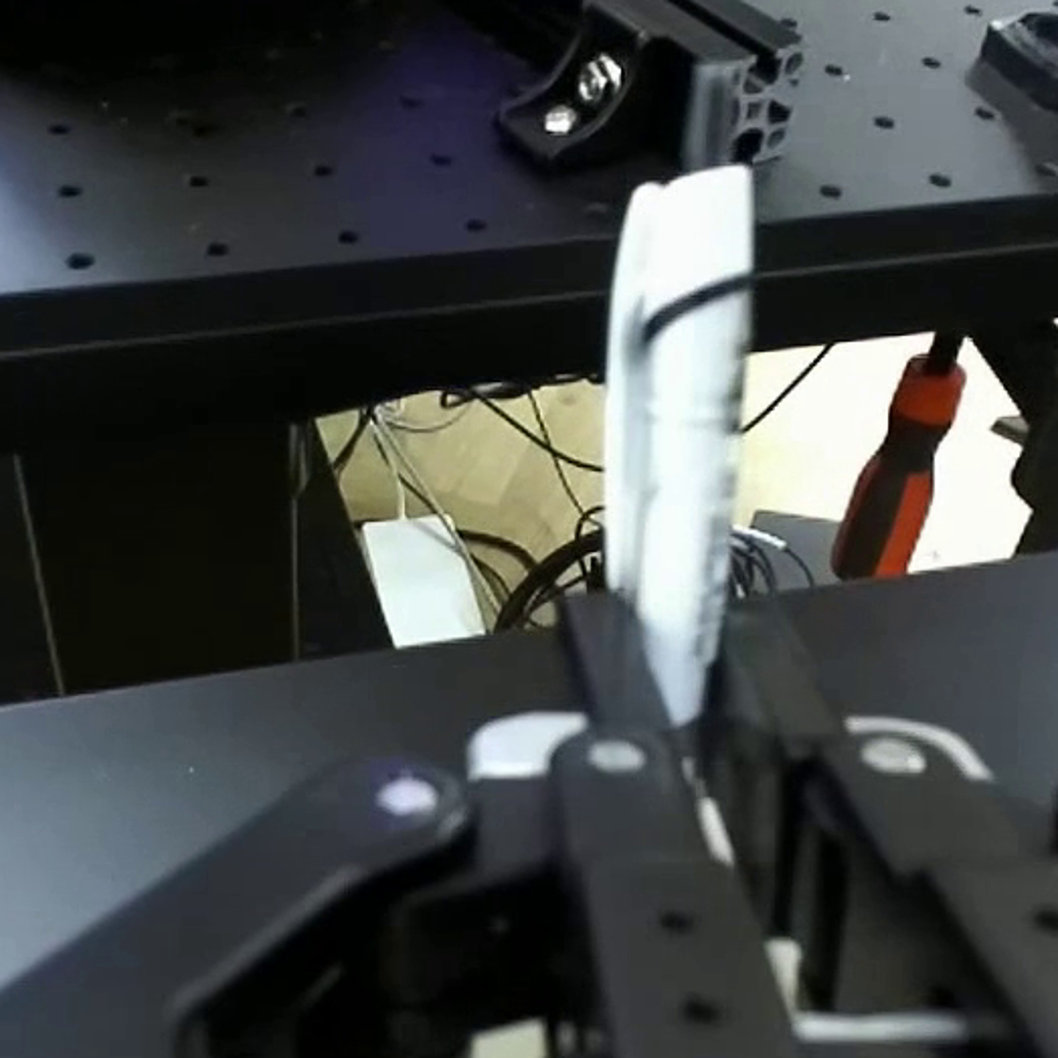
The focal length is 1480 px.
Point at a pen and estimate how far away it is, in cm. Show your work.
Pixel: (680, 421)
Opposite edges: (605, 437), (740, 447)
Span in pixels = sqrt((740 - 605)**2 + (447 - 437)**2) = 135 px
Physical span ~ 1.5 cm
Depth = focal length * physical span / span in pixels = 1480 * 1.5 / 135 = 16.4 cm
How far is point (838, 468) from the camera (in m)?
1.541
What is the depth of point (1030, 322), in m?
0.394
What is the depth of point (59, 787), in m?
0.305
